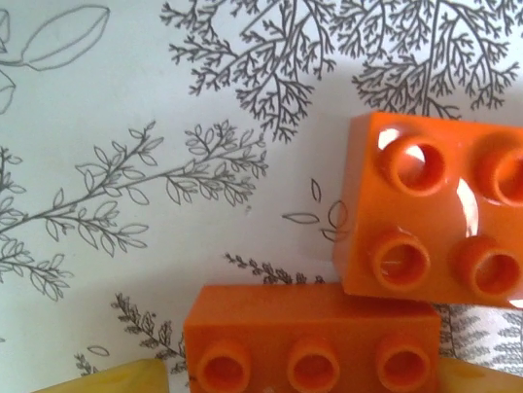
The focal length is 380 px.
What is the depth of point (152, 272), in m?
0.087
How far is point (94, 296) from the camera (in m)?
0.089
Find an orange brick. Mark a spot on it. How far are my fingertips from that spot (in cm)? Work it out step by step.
Where the fingertips would meet: at (288, 372), depth ≈ 9.4 cm
Orange brick: at (467, 213), depth ≈ 6.3 cm
Forward = object depth - fingertip depth = 6.3 - 9.4 = -3.1 cm
Right of the fingertips ≈ 2.9 cm
Down from the fingertips ≈ -3.8 cm
Straight-line distance = √(forward² + right² + down²) = √((-3.1)² + 2.9² + (-3.8)²) = 5.7 cm
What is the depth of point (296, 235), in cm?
8.5
